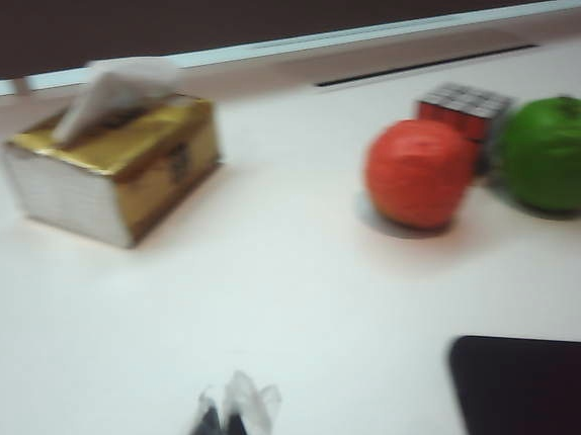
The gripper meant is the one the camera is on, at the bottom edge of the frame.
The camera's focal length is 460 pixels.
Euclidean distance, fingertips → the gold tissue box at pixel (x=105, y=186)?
22.4 centimetres.

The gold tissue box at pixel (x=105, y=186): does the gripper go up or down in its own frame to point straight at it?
Down.

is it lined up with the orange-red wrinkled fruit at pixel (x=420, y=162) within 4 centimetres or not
No.

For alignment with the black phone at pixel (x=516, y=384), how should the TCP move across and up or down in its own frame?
12.8 centimetres right and 8.6 centimetres down.

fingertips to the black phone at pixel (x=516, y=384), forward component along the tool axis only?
9.6 centimetres.

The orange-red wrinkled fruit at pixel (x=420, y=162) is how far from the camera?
28.9 centimetres.

